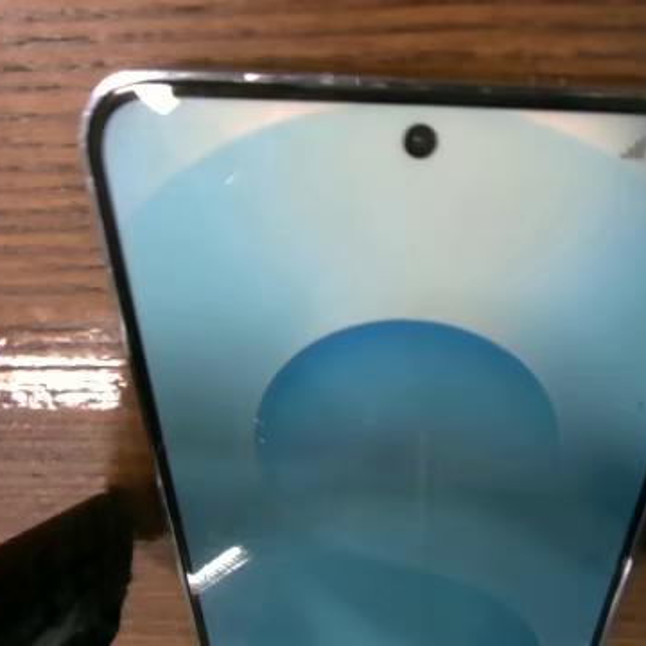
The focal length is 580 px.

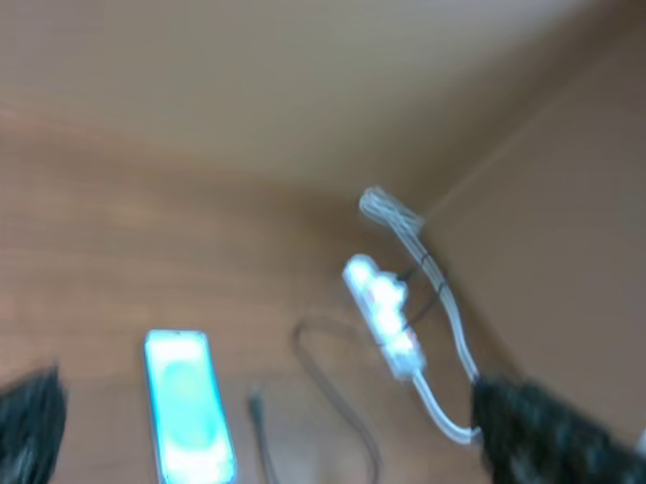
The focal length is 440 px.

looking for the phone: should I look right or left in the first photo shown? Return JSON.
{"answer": "right"}

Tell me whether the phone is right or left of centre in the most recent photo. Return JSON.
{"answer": "left"}

